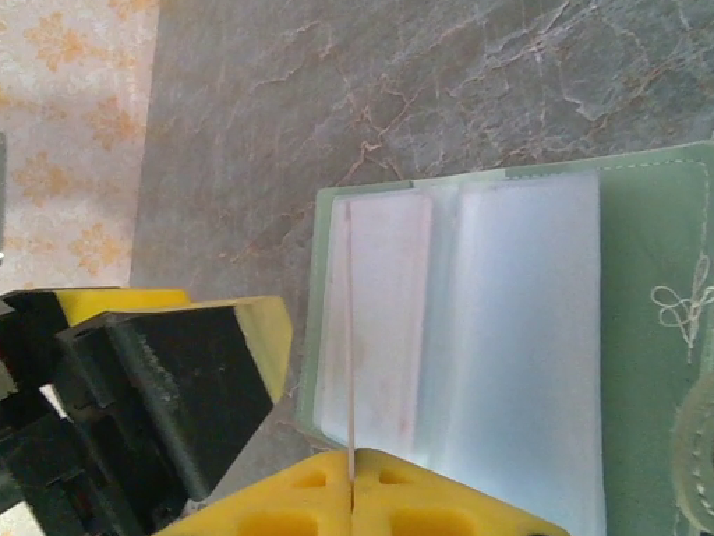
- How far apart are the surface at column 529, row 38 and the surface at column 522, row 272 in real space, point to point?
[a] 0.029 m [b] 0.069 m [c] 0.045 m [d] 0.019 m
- b
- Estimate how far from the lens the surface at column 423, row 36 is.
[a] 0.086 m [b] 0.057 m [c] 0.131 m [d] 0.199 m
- d
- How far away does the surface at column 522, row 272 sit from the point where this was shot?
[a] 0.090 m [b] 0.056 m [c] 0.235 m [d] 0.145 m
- d
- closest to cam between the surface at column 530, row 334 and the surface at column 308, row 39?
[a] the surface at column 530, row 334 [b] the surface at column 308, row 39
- a
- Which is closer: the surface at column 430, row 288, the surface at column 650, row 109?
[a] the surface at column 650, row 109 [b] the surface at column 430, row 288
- a
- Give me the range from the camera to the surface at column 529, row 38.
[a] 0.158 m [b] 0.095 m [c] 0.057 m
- a
